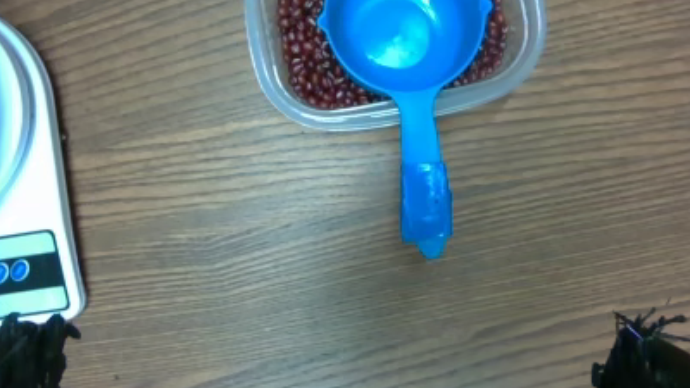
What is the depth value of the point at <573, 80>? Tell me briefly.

The distance between the lens and the point at <573, 80> is 366 millimetres.

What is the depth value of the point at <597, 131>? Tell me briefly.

The distance between the lens and the point at <597, 131> is 367 millimetres.

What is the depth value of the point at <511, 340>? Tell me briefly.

The distance between the lens and the point at <511, 340> is 376 millimetres.

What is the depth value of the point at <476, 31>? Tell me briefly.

The distance between the lens and the point at <476, 31> is 293 millimetres.

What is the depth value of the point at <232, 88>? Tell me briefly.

The distance between the lens and the point at <232, 88> is 374 millimetres.

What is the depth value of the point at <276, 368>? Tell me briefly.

The distance between the lens and the point at <276, 368> is 383 millimetres.

